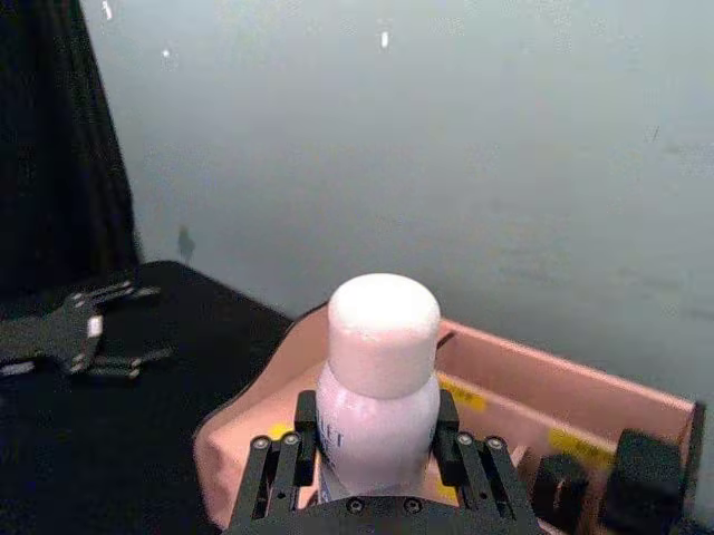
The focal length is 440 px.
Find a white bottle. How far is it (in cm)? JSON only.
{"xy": [377, 385], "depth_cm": 12.4}
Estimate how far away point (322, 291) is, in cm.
59.9
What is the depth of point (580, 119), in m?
0.32
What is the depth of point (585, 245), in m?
0.35
